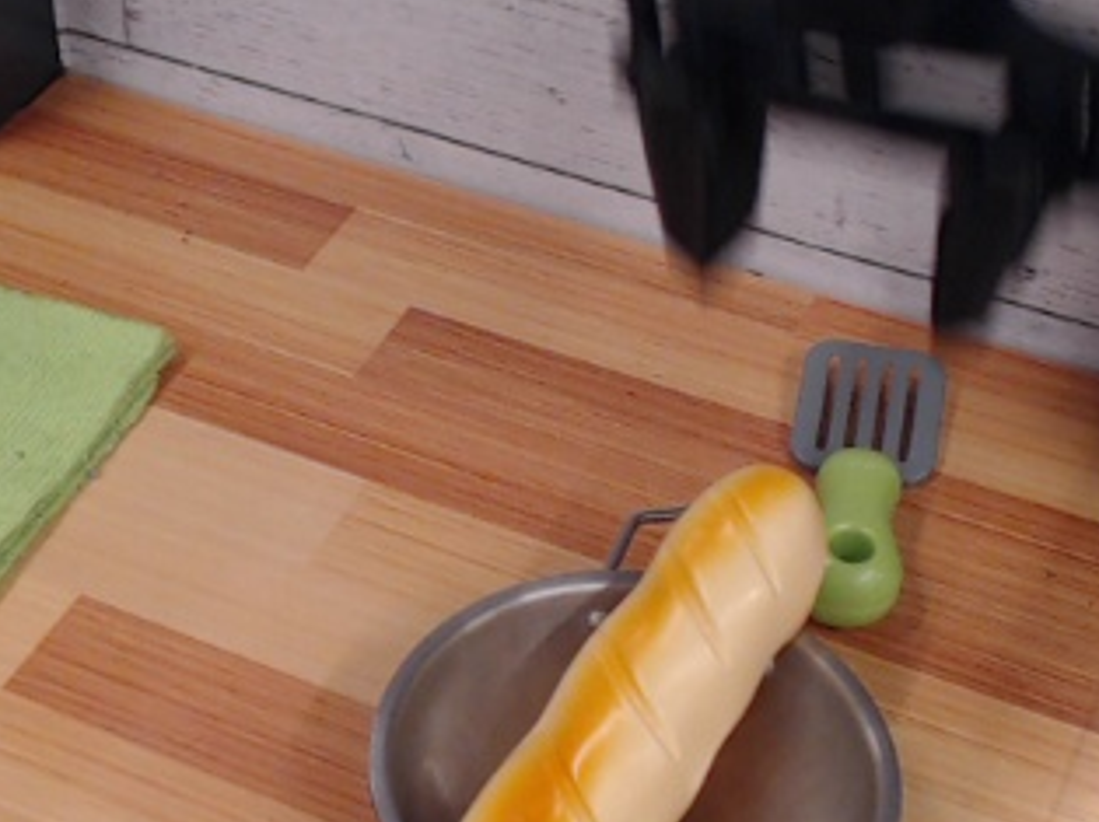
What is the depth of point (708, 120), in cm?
42.0
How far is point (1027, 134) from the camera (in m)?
0.392
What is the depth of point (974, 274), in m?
0.409
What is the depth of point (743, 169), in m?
0.449
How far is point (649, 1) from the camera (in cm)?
42.1
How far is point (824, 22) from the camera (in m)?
0.393
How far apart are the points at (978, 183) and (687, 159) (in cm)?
6.0
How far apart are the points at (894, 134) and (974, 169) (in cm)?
2.2
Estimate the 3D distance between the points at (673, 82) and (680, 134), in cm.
1.2
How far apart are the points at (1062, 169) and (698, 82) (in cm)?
7.1
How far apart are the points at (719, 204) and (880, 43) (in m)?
0.062
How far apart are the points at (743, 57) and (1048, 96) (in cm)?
6.0
